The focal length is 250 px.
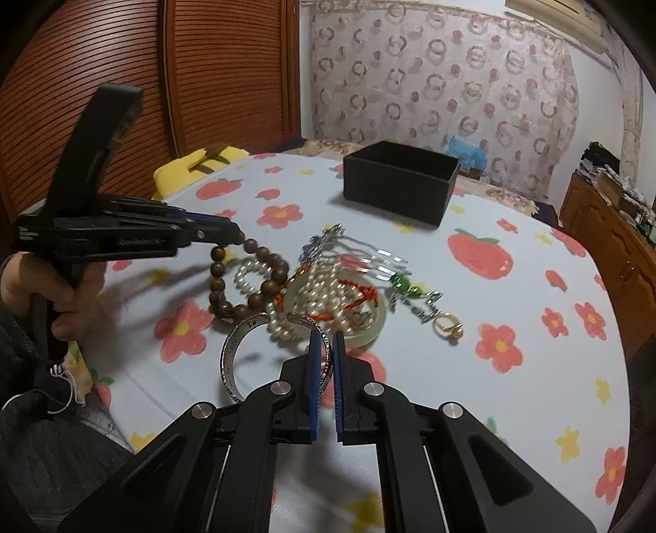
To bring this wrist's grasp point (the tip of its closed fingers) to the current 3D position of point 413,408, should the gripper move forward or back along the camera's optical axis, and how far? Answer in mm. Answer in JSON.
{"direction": "back", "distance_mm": 61}

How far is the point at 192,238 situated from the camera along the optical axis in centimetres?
15.5

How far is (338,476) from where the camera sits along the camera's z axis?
10.1cm

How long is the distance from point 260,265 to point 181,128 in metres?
0.883

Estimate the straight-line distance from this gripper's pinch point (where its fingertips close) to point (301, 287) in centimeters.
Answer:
6.2

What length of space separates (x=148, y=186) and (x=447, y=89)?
2.065 metres

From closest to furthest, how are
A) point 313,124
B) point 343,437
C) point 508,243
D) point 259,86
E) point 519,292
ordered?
point 343,437, point 519,292, point 508,243, point 259,86, point 313,124

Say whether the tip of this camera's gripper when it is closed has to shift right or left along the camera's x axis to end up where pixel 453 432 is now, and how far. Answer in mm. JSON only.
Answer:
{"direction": "right", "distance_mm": 35}

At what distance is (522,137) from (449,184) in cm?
200.7

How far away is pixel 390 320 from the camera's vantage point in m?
0.176

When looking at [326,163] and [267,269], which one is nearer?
[267,269]

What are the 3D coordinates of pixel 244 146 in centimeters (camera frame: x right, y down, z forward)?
(-39.4, -62.4, 105.3)

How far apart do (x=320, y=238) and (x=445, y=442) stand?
20.3 centimetres

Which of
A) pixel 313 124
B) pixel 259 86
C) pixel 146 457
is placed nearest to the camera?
pixel 146 457

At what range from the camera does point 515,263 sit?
219mm

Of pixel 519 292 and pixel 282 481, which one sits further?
pixel 519 292

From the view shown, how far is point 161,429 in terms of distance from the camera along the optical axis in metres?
0.111

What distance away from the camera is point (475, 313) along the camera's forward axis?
0.176 metres

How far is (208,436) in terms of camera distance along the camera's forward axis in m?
0.056

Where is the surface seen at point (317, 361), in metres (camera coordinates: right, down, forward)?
(-0.004, 0.034, 0.096)

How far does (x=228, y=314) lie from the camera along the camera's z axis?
0.562 ft

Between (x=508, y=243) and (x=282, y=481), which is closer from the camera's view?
(x=282, y=481)

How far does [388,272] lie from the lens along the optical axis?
213mm

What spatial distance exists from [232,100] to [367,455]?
48.46 inches

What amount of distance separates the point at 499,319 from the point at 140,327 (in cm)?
29.8

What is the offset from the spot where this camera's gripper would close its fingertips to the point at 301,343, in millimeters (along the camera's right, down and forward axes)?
(-18, 8, 34)

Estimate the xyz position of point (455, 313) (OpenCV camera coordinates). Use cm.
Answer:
(10.0, 2.9, 17.7)
